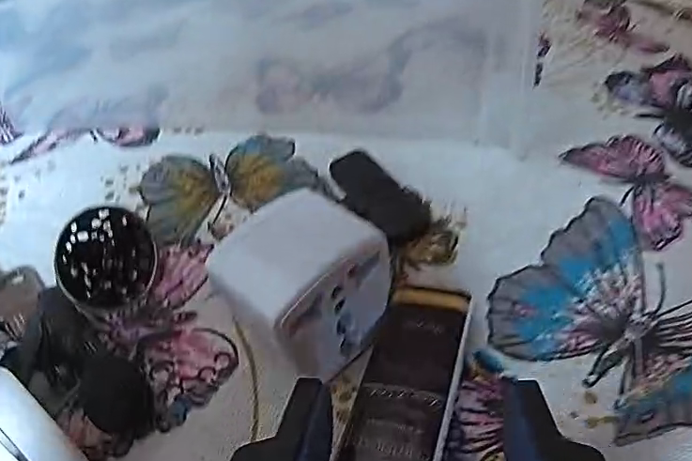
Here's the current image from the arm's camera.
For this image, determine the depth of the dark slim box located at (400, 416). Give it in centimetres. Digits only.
12.8
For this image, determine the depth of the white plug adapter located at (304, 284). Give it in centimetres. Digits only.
12.5
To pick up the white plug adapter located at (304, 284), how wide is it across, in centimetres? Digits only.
4.2
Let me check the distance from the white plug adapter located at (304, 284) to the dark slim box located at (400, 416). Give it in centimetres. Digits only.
3.7
